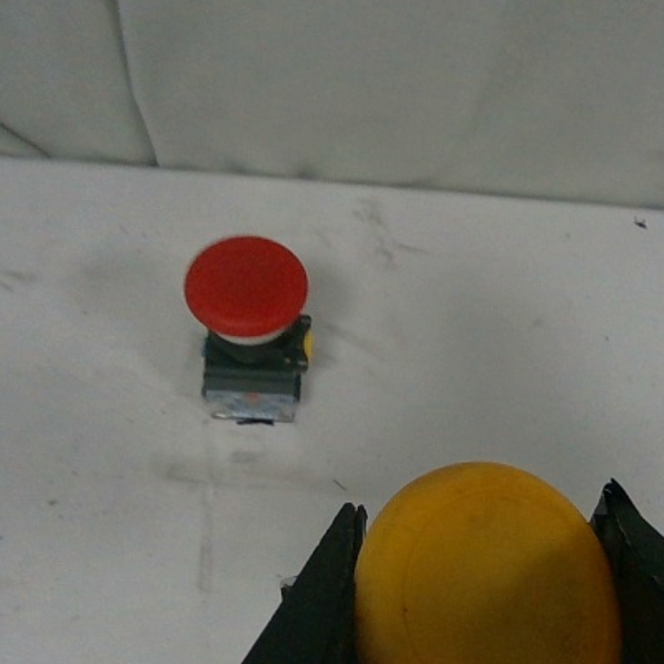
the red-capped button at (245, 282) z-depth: 20.7 cm
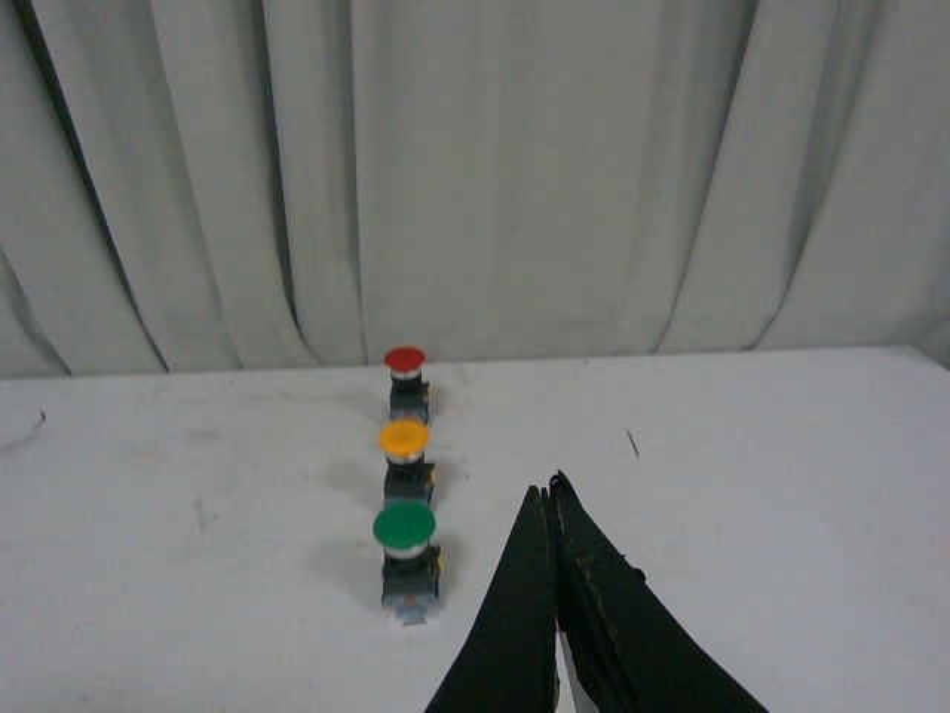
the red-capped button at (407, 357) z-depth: 54.1 cm
